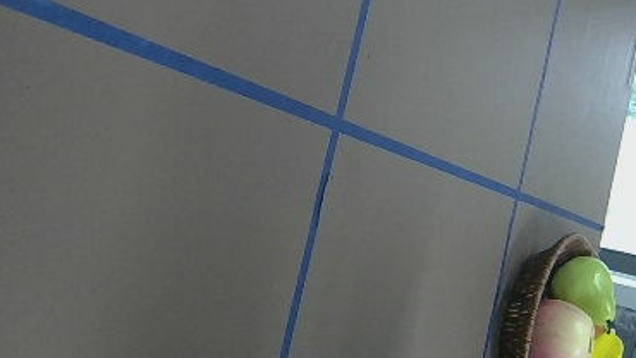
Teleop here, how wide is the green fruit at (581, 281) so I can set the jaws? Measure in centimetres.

7.8 cm

